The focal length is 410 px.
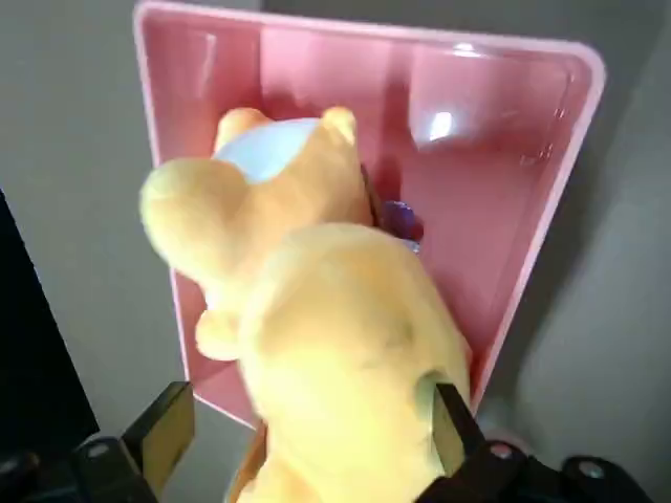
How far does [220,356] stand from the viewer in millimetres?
254

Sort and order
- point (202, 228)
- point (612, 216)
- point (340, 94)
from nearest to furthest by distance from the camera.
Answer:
point (202, 228) < point (612, 216) < point (340, 94)

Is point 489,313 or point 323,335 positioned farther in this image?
point 489,313

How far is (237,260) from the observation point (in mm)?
214

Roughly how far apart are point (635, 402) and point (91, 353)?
756 mm

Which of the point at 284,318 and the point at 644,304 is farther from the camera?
the point at 644,304

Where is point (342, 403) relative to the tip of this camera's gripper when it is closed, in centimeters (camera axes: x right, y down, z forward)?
(1.0, 0.7, 0.3)

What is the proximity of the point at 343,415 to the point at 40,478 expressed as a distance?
9.8 cm

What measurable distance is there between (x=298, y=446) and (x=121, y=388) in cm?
64.2

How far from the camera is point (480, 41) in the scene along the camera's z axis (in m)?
0.157

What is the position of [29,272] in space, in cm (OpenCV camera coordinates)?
(-51.7, 2.6, 67.7)

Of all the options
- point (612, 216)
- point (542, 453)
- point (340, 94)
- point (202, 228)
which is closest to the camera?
point (202, 228)

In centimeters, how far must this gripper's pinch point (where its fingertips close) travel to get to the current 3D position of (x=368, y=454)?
3.7

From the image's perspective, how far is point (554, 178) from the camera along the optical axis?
0.175m

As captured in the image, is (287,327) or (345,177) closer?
(287,327)

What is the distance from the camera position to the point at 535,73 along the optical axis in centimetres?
23.7

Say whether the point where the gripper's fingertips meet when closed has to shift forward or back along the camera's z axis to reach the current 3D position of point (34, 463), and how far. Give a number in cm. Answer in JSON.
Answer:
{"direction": "back", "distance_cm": 5.9}

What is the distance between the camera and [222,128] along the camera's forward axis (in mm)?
280

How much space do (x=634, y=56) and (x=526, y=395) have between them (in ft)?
0.814

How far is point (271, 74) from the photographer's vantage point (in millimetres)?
316

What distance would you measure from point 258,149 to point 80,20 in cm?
31.1

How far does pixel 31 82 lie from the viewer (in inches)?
18.10

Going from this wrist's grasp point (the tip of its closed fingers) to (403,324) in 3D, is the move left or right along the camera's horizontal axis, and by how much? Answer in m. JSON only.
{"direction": "right", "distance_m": 0.034}

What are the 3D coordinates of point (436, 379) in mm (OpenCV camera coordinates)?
(39, 49, 161)

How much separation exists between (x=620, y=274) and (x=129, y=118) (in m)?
0.448

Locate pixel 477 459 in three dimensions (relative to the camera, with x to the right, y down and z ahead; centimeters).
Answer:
(3.2, 4.7, 9.3)

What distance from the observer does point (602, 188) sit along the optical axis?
0.246 metres
